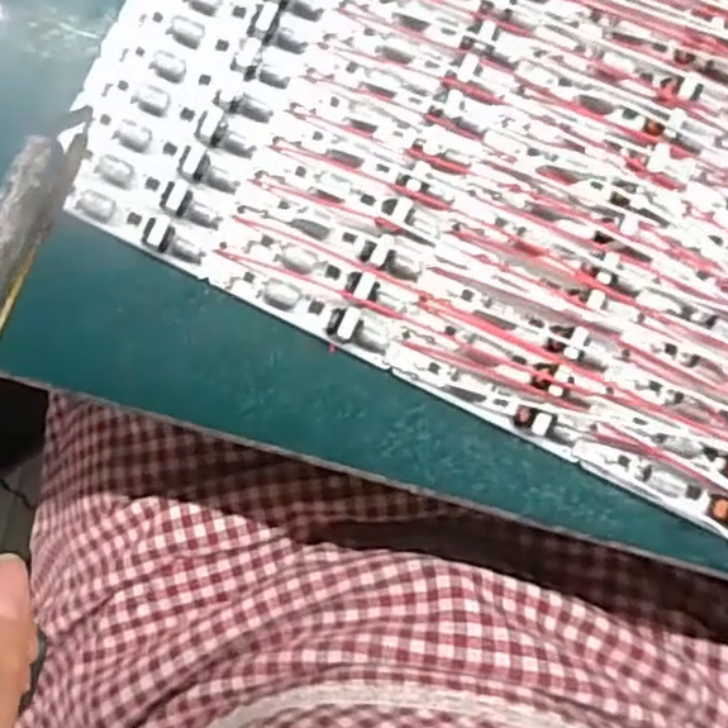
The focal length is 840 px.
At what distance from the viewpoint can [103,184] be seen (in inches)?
11.60

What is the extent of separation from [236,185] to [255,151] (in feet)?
0.051

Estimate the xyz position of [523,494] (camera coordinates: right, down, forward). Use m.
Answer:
(0.053, 0.044, 0.336)

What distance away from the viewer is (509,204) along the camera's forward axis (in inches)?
12.98

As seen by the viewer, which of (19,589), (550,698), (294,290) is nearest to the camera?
(19,589)

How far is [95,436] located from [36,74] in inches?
8.45

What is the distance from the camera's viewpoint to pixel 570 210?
33.0 centimetres

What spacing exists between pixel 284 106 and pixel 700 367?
0.586 feet

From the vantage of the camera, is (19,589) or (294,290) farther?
(294,290)

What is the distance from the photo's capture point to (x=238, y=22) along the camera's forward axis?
0.305 metres

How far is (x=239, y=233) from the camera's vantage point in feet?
1.012

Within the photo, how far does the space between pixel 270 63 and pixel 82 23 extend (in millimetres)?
74

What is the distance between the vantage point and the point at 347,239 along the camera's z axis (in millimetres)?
317

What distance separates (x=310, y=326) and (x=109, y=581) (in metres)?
0.191

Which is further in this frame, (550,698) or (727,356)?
(550,698)

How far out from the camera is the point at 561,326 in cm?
32.9

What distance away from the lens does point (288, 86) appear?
31.1cm

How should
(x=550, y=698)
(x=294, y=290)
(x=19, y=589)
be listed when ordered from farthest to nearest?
(x=550, y=698) > (x=294, y=290) > (x=19, y=589)

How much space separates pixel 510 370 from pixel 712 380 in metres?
0.071

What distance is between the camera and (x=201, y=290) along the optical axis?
12.10 inches

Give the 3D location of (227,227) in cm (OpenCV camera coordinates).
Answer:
(-5.2, -5.2, 30.7)

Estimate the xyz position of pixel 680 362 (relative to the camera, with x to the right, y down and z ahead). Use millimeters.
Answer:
(109, -4, 341)

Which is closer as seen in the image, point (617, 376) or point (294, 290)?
point (294, 290)
